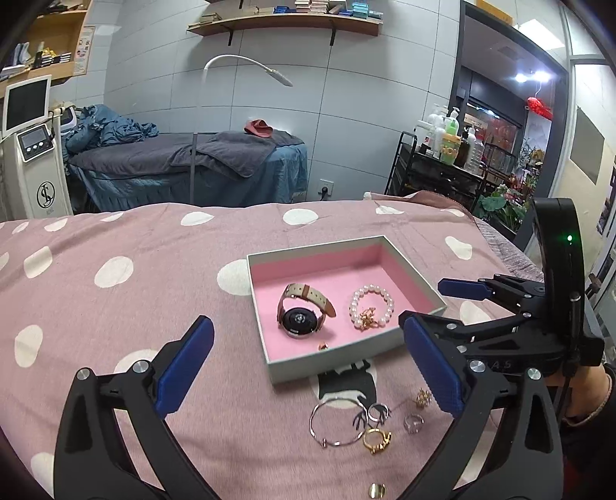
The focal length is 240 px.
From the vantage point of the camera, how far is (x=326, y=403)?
18.5cm

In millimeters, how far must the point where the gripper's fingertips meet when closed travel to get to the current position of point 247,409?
125

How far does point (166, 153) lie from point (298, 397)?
1017 mm

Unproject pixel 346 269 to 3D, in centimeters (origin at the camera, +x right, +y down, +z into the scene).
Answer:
(5.7, 3.0, 34.5)

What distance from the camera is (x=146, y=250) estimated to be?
1.036 ft

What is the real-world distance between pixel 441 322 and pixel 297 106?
1.43 meters

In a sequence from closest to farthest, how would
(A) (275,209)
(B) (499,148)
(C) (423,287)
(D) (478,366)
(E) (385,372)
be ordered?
(D) (478,366) → (E) (385,372) → (C) (423,287) → (A) (275,209) → (B) (499,148)

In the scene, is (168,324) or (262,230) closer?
(168,324)

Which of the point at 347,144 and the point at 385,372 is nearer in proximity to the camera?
the point at 385,372

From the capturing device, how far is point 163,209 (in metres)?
0.42

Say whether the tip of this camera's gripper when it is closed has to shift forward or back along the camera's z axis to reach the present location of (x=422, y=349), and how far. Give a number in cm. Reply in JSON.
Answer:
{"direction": "back", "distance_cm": 4.2}

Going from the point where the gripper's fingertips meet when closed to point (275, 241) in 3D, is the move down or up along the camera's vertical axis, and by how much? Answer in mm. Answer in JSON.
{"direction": "up", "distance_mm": 46}

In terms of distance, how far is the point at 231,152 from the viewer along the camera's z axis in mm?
777

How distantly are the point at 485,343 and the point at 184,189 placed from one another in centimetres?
99.7

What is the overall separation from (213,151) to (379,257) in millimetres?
710

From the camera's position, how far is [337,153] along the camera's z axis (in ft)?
4.40

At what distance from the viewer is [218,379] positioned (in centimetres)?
18.7

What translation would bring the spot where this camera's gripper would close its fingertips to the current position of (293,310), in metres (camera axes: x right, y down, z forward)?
(-0.016, 0.037, 0.138)

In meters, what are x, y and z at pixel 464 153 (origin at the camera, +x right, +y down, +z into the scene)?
(0.666, -0.403, 0.781)

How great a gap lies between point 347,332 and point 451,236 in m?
0.33

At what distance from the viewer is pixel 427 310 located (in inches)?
10.11

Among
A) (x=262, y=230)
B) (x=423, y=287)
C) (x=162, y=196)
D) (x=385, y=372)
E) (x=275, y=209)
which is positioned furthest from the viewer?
(x=162, y=196)

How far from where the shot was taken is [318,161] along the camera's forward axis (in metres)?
1.39

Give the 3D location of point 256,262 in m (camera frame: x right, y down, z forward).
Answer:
(-0.064, 0.018, 0.293)

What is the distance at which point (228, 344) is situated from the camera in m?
0.22

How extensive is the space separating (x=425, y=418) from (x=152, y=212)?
1.782ft
